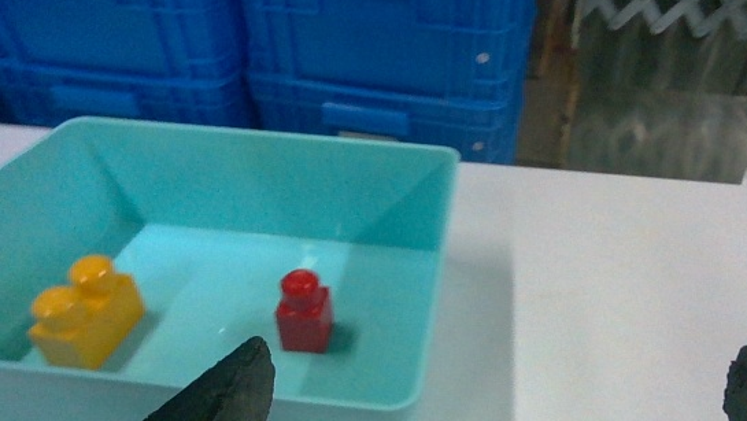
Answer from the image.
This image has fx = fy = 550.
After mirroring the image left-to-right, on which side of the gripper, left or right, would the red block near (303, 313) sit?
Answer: right
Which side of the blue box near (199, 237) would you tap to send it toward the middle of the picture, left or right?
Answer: left
